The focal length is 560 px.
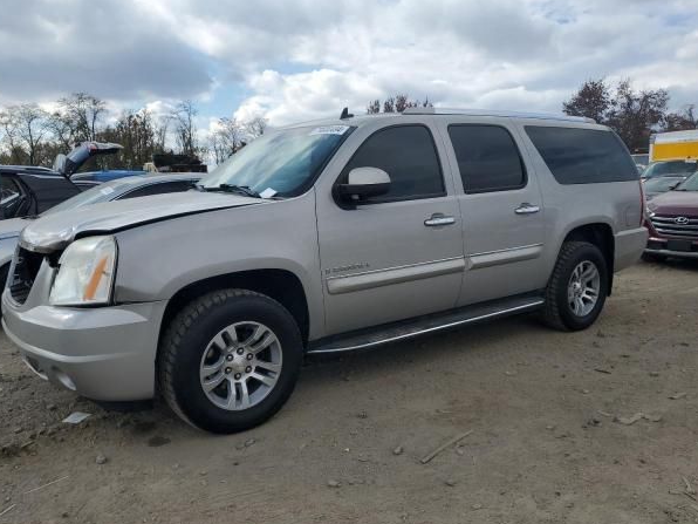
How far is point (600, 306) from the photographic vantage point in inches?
207

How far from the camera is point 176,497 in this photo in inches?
104

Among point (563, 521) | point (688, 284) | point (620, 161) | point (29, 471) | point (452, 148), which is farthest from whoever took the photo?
point (688, 284)

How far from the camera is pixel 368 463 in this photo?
9.57 ft

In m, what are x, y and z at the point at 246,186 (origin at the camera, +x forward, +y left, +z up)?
(3.83, 0.71, 0.52)

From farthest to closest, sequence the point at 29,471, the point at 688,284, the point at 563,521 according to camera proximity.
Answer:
the point at 688,284
the point at 29,471
the point at 563,521

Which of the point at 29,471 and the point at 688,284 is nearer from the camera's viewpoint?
the point at 29,471

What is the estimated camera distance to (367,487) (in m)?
2.70

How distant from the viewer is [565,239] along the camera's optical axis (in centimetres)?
497

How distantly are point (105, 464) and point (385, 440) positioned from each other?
151cm

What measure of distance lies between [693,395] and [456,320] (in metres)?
1.60

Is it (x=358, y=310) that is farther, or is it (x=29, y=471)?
(x=358, y=310)

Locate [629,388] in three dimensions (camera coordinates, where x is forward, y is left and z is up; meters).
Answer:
(3.84, -1.91, -0.86)

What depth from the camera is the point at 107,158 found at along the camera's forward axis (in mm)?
42279

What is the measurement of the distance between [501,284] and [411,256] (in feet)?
3.38

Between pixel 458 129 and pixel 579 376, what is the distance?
2.03m

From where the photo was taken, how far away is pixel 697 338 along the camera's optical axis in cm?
490

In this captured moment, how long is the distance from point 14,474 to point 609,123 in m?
49.0

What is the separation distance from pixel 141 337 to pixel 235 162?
77.3 inches

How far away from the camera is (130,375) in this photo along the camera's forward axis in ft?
9.45

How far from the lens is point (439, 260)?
4.00m

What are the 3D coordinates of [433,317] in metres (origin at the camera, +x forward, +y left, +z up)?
(4.19, -0.63, -0.41)
